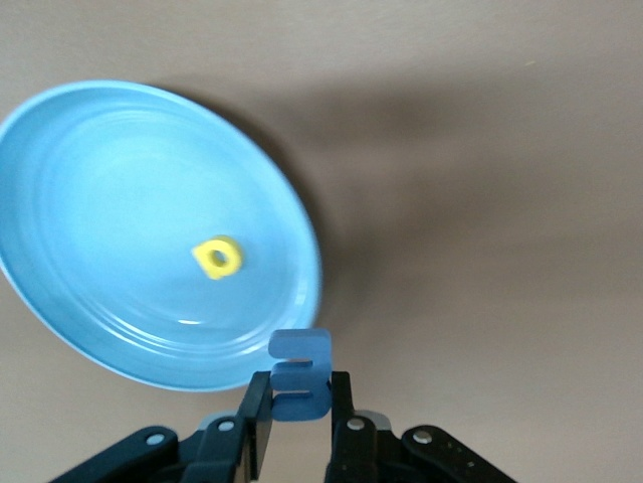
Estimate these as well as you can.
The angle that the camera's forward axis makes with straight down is 27°.
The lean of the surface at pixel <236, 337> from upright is 69°.
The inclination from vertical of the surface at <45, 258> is 65°.
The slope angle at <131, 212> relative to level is 0°.
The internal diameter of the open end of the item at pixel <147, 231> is 7.3 in.
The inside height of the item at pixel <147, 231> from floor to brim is 0.8 in.
